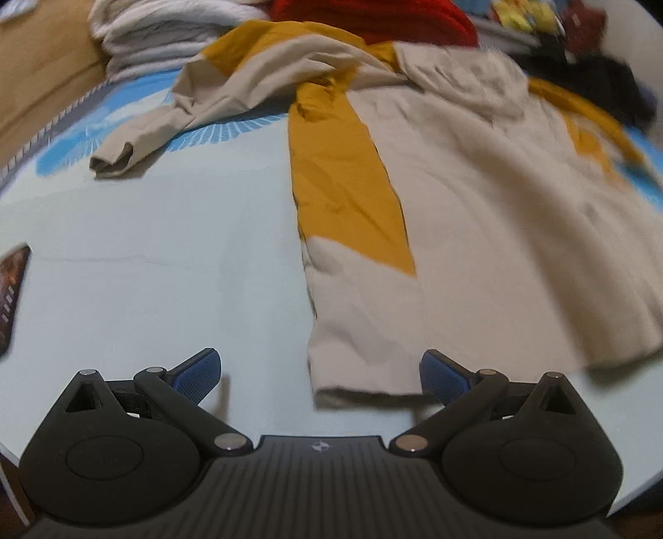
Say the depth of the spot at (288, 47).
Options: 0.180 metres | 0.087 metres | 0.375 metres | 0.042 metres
0.375 metres
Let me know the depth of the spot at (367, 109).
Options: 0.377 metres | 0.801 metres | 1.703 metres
0.377 metres
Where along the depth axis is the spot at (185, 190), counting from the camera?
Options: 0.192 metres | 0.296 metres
0.296 metres
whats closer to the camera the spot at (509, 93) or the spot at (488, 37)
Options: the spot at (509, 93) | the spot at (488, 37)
the spot at (509, 93)
